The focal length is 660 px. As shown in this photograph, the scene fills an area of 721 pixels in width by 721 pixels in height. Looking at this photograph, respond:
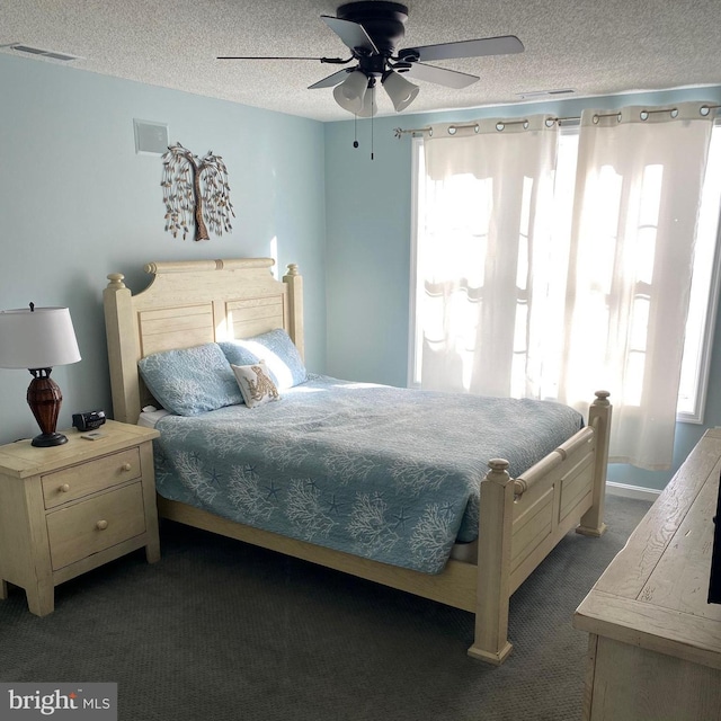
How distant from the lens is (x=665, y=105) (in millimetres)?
3736

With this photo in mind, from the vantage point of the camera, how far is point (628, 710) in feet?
4.39

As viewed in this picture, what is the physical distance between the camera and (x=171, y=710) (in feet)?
7.29

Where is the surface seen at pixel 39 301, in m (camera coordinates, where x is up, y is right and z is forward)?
(0.29, -1.54, 3.20)

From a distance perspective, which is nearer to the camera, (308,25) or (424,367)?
(308,25)

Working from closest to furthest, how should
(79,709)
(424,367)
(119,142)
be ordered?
(79,709)
(119,142)
(424,367)

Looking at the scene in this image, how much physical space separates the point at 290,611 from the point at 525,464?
1196 millimetres

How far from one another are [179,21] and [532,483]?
7.32 ft

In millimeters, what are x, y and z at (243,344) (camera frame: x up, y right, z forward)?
(99, -708, 4031)

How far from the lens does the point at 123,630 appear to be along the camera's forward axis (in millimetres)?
2689

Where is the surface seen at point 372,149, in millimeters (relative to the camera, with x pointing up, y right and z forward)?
(1508, 84, 4742)

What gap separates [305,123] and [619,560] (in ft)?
13.0

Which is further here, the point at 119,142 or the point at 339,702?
the point at 119,142

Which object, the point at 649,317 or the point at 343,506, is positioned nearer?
the point at 343,506

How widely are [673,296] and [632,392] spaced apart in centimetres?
62

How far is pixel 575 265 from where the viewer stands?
13.3 ft

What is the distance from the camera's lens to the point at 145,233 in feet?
12.1

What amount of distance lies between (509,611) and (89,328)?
247 centimetres

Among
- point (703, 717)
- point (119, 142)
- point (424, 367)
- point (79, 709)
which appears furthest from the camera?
point (424, 367)

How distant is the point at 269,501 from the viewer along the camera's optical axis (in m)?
2.95

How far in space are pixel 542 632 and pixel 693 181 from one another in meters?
2.58

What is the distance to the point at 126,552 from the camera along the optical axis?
123 inches

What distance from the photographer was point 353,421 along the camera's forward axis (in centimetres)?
332
